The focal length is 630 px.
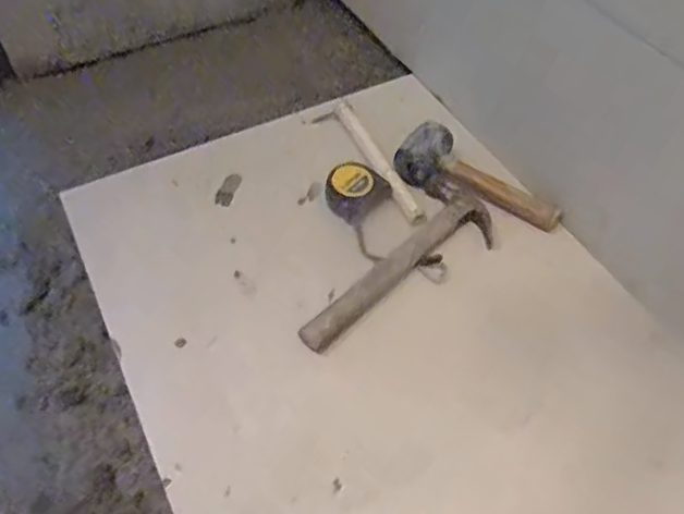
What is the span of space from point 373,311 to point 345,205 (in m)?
0.166

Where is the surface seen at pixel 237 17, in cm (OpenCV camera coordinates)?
(-18.9, -43.4, 114.2)

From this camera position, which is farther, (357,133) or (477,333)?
(357,133)

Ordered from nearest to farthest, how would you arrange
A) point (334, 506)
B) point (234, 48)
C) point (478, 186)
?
point (334, 506) < point (478, 186) < point (234, 48)

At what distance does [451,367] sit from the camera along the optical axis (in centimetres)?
71.2

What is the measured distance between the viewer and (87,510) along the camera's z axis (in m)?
0.640

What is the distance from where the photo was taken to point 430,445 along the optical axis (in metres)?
0.648

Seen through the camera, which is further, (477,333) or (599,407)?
(477,333)

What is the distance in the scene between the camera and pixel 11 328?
0.792m

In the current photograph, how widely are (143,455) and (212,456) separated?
7.6 centimetres

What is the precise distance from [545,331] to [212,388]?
394 millimetres

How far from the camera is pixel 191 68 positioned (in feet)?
3.810

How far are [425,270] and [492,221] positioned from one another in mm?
129

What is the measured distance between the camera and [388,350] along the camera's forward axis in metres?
0.726

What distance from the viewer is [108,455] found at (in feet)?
2.217

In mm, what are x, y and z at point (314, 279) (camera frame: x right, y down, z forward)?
(-35, 28, 794)

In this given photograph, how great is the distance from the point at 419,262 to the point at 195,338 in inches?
11.48

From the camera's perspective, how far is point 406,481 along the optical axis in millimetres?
630

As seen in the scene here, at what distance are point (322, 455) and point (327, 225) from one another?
0.308 meters

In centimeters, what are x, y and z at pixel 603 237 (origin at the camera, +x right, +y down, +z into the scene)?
(33.7, -2.4, 80.9)

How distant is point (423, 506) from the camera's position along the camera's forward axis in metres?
0.611

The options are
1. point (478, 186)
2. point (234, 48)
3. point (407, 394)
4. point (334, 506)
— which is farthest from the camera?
point (234, 48)
